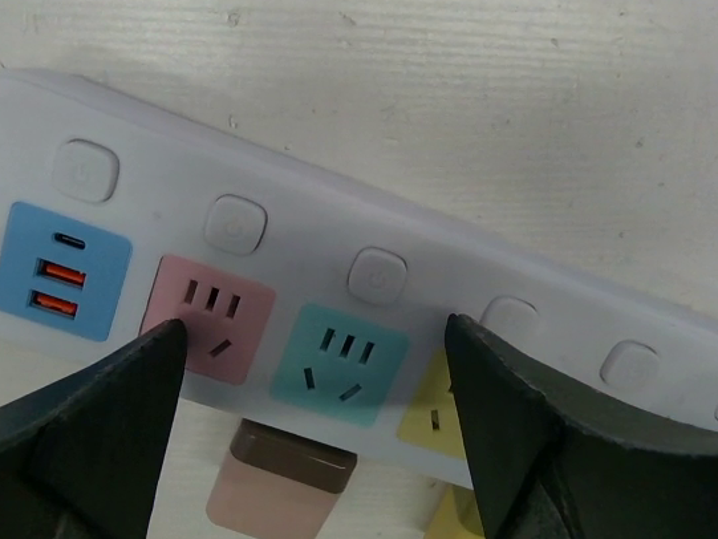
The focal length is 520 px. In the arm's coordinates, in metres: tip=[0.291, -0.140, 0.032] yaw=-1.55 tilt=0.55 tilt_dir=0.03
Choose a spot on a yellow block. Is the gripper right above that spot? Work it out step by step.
Yellow block: pixel (454, 533)
Where the gripper would land: (318, 324)
Offset right in the picture ≈ 0.046 m
Offset up in the picture ≈ -0.085 m
Picture right, in the arm's axes = (cos(yaw), sin(yaw)) = (cos(-1.55), sin(-1.55)) = (0.021, -1.000)
Picture up, in the arm's axes = (-sin(yaw), cos(yaw)) = (1.000, 0.021)
Move = offset right × picture right + offset up × picture up = 0.046 × (0.021, -1.000) + (-0.085) × (1.000, 0.021) = (-0.084, -0.048) m
Goal = tip + move = (0.291, -0.140) + (-0.084, -0.048) = (0.207, -0.188) m
Distance to move = √((-0.084)² + (-0.048)²) = 0.097 m
Lined up (within 0.02 m)? 0.097 ≥ 0.02, so no
